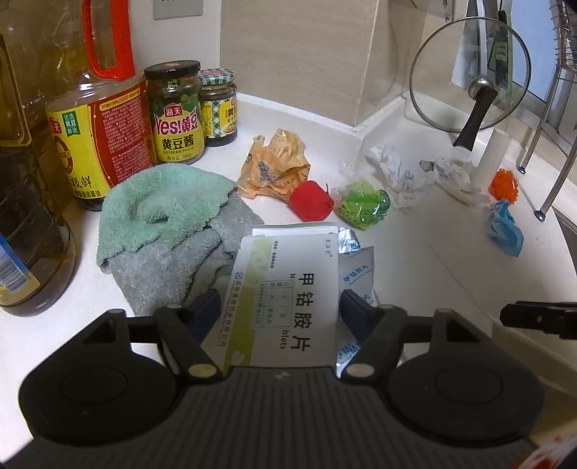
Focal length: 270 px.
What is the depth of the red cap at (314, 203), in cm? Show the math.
Real span ≈ 4.0 cm
Edges: (297, 186), (327, 216)
Span in pixels = √((327 - 297)² + (216 - 186)²) = 42 px
Distance from the camera = focal length · real span / span in pixels = 270 · 4.0 / 42 = 25.7 cm
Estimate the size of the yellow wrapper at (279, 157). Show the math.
Real span ≈ 6.9 cm
Edges: (267, 195), (288, 130)
Span in pixels = √((288 - 267)² + (195 - 130)²) = 68 px
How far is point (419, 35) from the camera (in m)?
0.424
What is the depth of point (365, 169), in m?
0.338
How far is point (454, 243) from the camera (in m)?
0.256
